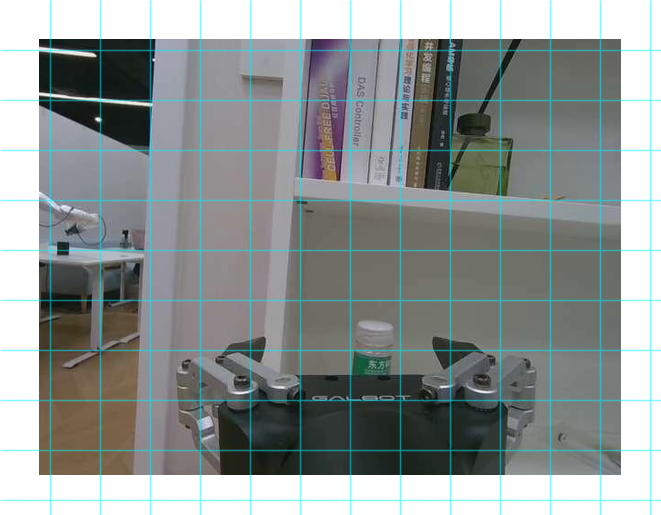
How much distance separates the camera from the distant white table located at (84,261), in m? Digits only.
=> 2.549
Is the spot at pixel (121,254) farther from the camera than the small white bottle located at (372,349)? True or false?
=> true
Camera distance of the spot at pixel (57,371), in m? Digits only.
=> 2.331
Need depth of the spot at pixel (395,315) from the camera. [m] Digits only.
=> 0.587
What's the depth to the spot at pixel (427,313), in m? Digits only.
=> 0.587
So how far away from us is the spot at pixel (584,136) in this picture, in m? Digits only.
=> 0.572
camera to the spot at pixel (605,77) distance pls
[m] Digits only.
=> 0.565
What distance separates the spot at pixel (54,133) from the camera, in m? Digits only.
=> 3.726
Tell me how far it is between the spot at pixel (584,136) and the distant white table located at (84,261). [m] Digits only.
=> 2.932
